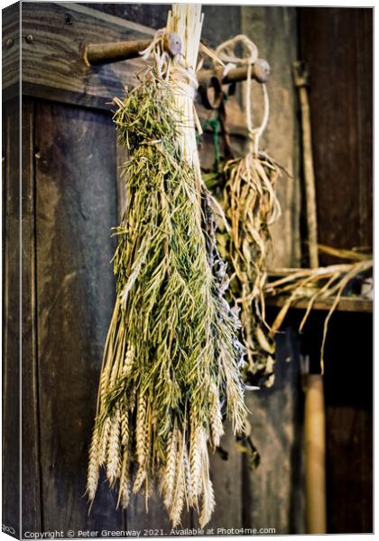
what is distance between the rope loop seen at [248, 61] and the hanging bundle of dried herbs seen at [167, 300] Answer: Roughly 34.0 centimetres.
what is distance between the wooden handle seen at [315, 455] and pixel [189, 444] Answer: Roughly 37.2 centimetres.
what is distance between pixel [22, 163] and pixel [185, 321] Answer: Roughly 26.5 centimetres.
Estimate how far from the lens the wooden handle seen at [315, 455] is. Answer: Maybe 139.4 centimetres.
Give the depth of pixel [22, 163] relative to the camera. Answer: Estimated at 110.8 centimetres.
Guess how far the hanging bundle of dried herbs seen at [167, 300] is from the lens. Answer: I'd say 105.0 centimetres.
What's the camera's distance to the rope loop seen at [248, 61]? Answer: Estimated at 119.3 centimetres.
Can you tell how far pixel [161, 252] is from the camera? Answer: Pixel [161, 252] sits about 106.0 centimetres away.
